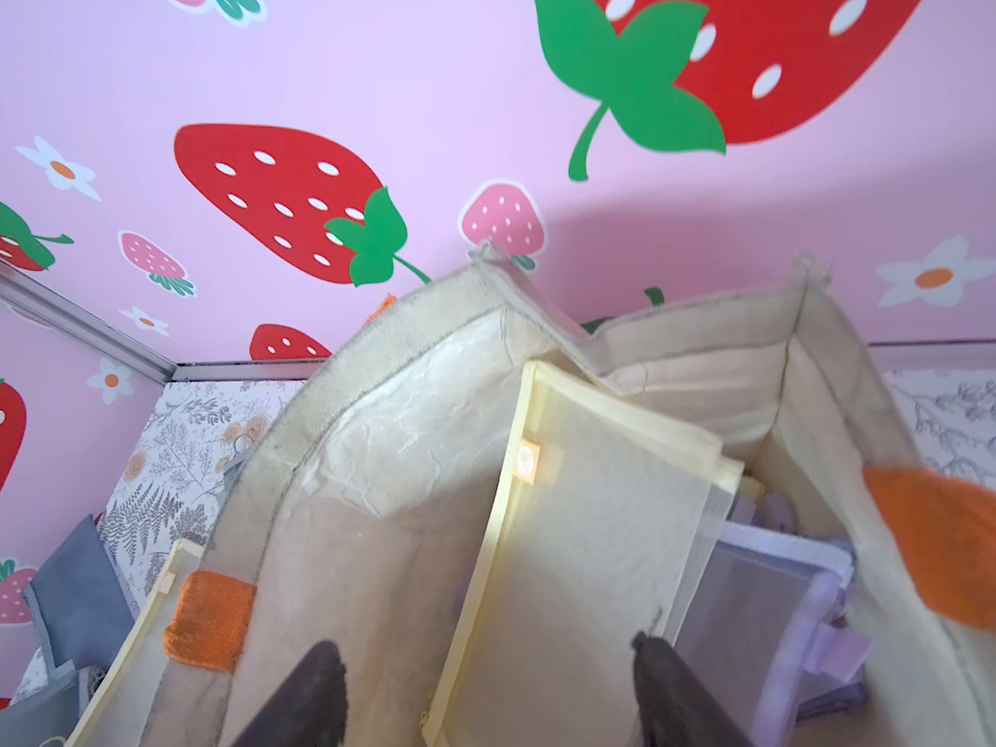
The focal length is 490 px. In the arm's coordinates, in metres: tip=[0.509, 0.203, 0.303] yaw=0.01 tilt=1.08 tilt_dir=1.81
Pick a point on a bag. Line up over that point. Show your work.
Bag: pixel (393, 434)
Spot straight below the gripper: (624, 707)
Error right in the picture: about -0.113 m
Error up in the picture: about 0.131 m
Picture right, in the arm's axes = (cos(yaw), sin(yaw)) = (cos(0.01), sin(0.01)) = (1.000, 0.010)
Picture up, in the arm's axes = (-sin(yaw), cos(yaw)) = (-0.010, 1.000)
Move = error right * picture right + error up * picture up = -0.113 * (1.000, 0.010) + 0.131 * (-0.010, 1.000) = (-0.114, 0.130) m
Goal = tip + move = (0.509, 0.203) + (-0.114, 0.130) = (0.395, 0.333) m
Length of the move = sqrt((-0.114)^2 + 0.130^2) = 0.173 m
Already lined up (within 0.02 m)? 0.173 >= 0.02, so no
